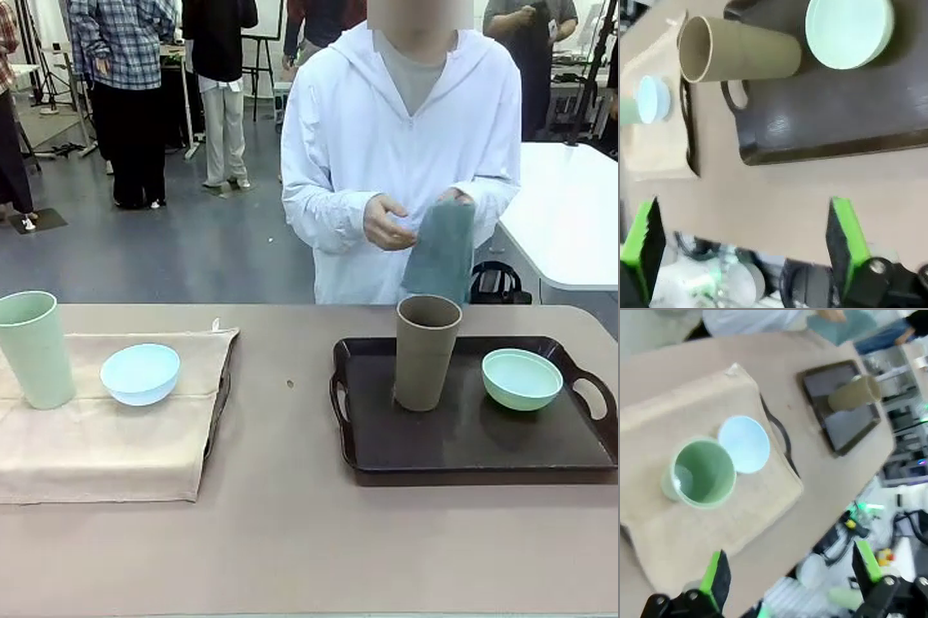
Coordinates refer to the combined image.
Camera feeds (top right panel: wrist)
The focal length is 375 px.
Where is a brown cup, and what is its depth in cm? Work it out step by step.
Position in the image: (740, 51)
Opposite edges: (739, 21), (739, 79)
Span in pixels = 79 − 21 = 58 px
Real span ≈ 7.7 cm
Depth = focal length × real span ÷ span in pixels = 375 × 7.7 ÷ 58 = 49.8 cm
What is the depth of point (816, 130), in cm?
56.0
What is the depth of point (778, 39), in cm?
51.4
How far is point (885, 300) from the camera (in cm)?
9.0
